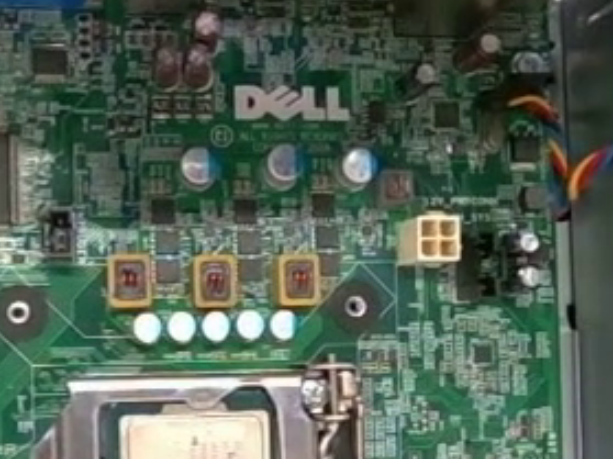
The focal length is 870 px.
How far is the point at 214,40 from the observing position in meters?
0.192

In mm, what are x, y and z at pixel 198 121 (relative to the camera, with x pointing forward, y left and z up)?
(198, 24, 24)

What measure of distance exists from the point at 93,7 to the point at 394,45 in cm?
6.9

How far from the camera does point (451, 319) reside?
8.07 inches

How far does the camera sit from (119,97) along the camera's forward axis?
19.4 centimetres

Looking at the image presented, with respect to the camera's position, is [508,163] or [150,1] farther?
[508,163]

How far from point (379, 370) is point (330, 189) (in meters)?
0.042

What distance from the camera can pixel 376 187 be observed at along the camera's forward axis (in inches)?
8.04

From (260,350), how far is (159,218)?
0.121 feet

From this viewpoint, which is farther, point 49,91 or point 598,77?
point 598,77

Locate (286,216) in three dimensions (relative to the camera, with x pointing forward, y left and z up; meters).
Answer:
(0.199, 0.005, 0.003)

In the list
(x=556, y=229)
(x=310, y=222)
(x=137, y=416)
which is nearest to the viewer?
(x=137, y=416)

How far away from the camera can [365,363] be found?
0.652ft

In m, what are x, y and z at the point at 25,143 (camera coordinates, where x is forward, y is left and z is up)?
(0.188, 0.061, 0.019)

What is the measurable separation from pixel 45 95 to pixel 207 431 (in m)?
0.081

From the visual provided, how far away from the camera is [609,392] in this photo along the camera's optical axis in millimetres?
207

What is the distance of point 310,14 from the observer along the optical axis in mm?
206

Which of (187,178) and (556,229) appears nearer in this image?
(187,178)

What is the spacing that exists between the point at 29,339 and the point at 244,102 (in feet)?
0.234

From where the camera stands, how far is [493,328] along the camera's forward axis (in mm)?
207

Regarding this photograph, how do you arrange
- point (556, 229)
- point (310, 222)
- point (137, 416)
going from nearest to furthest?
1. point (137, 416)
2. point (310, 222)
3. point (556, 229)

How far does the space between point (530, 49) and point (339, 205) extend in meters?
0.060

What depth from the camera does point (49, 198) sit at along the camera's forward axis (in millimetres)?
187
